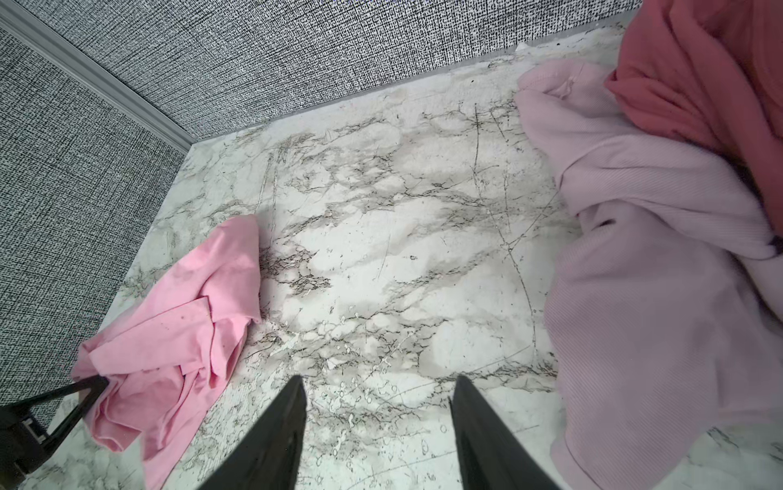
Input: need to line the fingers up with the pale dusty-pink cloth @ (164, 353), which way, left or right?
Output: Left
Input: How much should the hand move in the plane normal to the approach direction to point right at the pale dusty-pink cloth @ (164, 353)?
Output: Left by 27.0 cm and down by 19.3 cm
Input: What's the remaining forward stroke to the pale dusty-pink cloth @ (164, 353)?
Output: 18.9 cm
